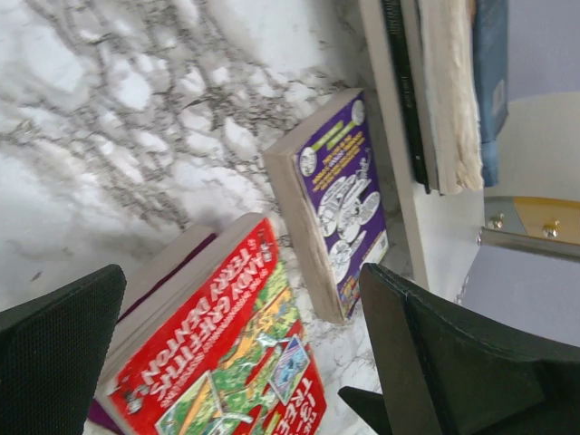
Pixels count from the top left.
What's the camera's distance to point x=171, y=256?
I'd say 24.7 cm.
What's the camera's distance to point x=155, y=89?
I'd say 23.5 cm.
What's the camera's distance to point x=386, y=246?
I'd say 47.0 cm.
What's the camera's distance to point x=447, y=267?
I'd say 51.7 cm.
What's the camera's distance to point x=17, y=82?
I'd say 17.8 cm.
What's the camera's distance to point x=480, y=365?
I'd say 7.4 cm.
